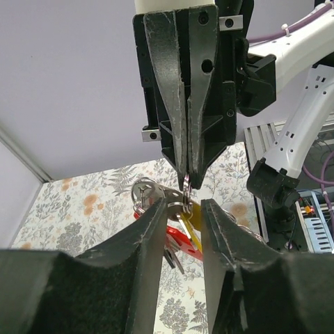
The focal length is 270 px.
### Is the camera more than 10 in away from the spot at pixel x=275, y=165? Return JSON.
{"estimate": true}

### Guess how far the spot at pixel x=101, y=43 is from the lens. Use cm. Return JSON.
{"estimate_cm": 68}

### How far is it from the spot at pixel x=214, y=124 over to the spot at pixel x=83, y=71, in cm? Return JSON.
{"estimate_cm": 64}

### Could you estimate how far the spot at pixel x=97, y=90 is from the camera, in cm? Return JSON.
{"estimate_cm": 77}

